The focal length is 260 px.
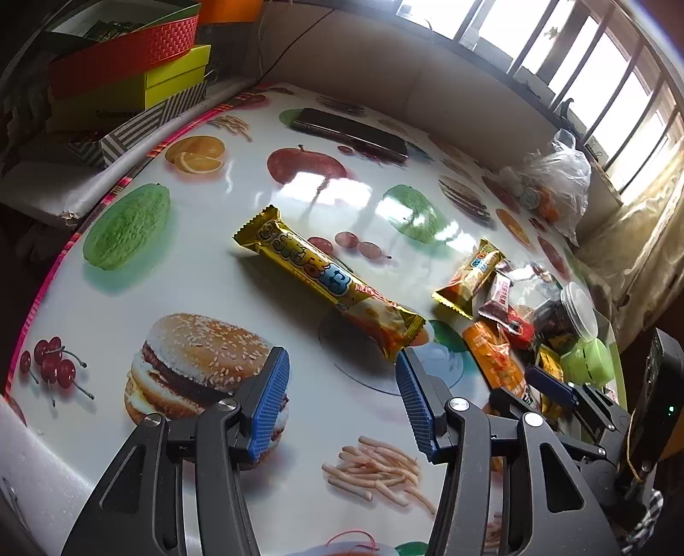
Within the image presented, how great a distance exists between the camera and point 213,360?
130mm

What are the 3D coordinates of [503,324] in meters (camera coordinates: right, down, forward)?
(0.143, 0.032, 0.197)

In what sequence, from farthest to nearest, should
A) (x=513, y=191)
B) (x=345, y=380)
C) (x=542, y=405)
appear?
1. (x=513, y=191)
2. (x=542, y=405)
3. (x=345, y=380)

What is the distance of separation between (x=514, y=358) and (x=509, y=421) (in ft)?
0.562

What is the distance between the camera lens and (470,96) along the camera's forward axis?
394 mm

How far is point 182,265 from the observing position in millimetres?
152

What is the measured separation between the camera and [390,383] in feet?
0.507

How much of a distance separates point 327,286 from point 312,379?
0.055 metres

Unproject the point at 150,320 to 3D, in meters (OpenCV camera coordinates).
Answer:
(-0.113, 0.020, 0.126)

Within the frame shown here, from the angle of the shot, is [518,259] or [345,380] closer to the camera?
[345,380]

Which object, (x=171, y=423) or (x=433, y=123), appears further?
(x=433, y=123)

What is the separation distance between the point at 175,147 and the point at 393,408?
311mm

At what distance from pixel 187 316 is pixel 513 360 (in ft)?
0.829

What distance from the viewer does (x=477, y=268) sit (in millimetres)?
211

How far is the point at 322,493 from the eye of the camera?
0.109 m

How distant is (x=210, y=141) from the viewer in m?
0.230

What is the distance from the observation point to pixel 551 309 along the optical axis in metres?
0.216

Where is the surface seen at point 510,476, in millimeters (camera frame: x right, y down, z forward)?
(52, 58, 52)

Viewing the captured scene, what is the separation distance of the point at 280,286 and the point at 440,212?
21.1 cm

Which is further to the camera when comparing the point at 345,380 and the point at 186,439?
the point at 345,380

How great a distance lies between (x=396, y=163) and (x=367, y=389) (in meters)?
0.287

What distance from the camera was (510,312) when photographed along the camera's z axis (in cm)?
22.2

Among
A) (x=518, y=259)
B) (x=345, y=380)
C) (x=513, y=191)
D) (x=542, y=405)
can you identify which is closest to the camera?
(x=345, y=380)
